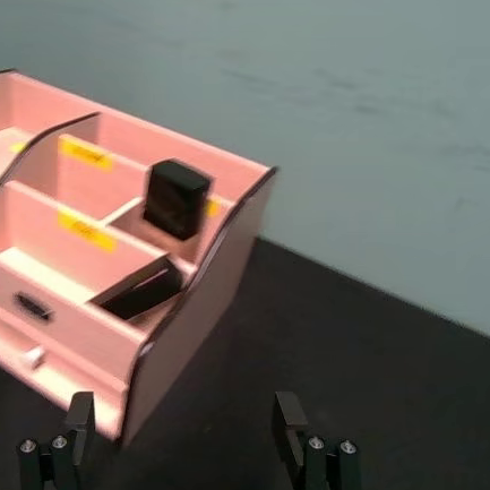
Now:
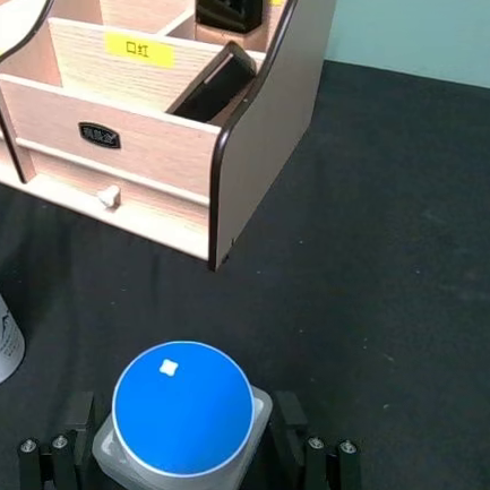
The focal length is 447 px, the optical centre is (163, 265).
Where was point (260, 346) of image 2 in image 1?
out of view
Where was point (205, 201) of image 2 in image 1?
[122, 386]
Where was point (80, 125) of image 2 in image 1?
[17, 294]
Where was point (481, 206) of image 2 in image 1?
[366, 412]
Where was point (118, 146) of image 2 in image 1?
[48, 320]
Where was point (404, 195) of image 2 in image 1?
[304, 390]
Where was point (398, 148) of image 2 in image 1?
[304, 340]
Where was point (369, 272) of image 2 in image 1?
[264, 471]
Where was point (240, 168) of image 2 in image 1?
[158, 365]
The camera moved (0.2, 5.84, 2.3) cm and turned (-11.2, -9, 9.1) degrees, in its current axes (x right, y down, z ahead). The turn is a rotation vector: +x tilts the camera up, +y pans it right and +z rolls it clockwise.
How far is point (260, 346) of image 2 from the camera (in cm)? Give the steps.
Same point in image 1: out of view, so can't triangulate
Depth by eye ≈ 24.5 cm
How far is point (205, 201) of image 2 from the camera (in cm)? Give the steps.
Same point in image 1: (122, 386)
Lens distortion: small
Corrected for the turn = (122, 386) rotated by (11.2, 9, -9.1) degrees = (205, 295)
Shift in y = 295 - 201 = 94 px
Pixels from centre = 295 - 265 = 30 px
Depth = (focal length × move down - pixels from centre × move ahead) / shift = (447 × 5.84 - 30 × 2.3) / 94 = (2610.48 - 69) / 94 = 2541.48 / 94 = 27.0 cm
